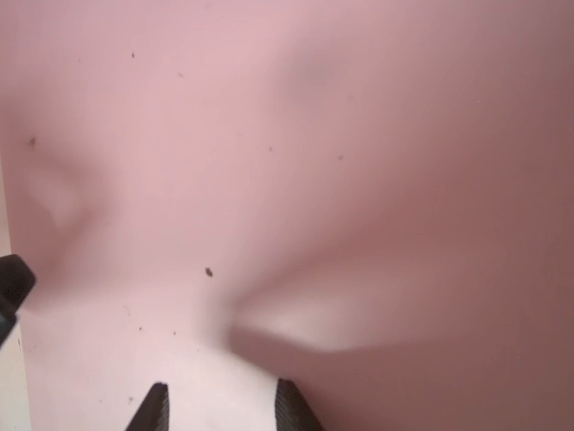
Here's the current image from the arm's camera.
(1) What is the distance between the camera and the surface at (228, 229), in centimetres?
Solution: 9.5 centimeters, roughly.
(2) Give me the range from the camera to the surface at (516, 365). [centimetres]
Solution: 7.2 centimeters.
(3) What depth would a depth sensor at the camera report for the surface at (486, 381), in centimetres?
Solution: Estimated at 7.4 centimeters.
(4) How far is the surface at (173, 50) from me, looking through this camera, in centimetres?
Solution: About 9.3 centimeters.
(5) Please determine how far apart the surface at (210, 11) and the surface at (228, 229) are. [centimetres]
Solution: They're about 5.9 centimeters apart.
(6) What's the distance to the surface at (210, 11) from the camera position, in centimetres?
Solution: I'd say 8.7 centimeters.
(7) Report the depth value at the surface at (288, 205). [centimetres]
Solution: Close to 8.7 centimeters.
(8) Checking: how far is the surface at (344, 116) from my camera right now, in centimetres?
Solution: 7.8 centimeters or so.
